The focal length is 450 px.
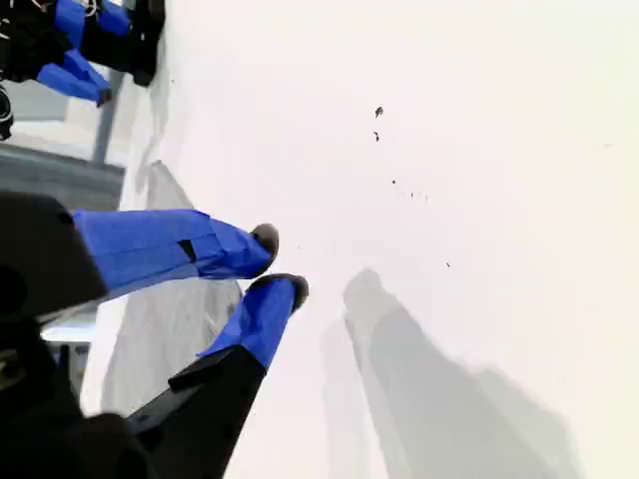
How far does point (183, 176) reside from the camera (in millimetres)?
393

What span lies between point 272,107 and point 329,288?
12.4 cm

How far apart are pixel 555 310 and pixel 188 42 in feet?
1.50

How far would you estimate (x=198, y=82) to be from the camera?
1.315ft

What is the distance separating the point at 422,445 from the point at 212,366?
0.07 m

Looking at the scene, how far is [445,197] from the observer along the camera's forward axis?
0.13 m

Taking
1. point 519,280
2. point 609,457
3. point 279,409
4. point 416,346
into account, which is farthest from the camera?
point 279,409

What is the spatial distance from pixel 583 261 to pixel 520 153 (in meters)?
0.03

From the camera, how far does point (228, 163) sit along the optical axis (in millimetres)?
297

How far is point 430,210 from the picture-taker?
5.36 inches

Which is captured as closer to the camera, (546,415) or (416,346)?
(546,415)

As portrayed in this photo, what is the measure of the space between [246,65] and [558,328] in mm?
264

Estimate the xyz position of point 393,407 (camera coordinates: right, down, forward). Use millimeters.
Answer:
(21, 51, 137)

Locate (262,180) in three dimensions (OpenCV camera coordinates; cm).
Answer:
(-3.3, -3.2, 24.6)

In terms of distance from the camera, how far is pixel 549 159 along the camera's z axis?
0.11 m

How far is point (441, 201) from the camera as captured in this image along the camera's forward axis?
5.22 inches

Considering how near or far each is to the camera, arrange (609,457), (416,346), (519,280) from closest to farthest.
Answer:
(609,457) < (519,280) < (416,346)

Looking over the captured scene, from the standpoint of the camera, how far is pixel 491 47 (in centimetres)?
12.6

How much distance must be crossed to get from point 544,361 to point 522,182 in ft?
0.14

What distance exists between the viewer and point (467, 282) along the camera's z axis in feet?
0.40

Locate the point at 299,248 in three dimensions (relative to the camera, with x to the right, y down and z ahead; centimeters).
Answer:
(-1.1, 0.4, 20.0)

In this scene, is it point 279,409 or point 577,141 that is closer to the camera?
point 577,141

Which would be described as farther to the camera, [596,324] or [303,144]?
[303,144]
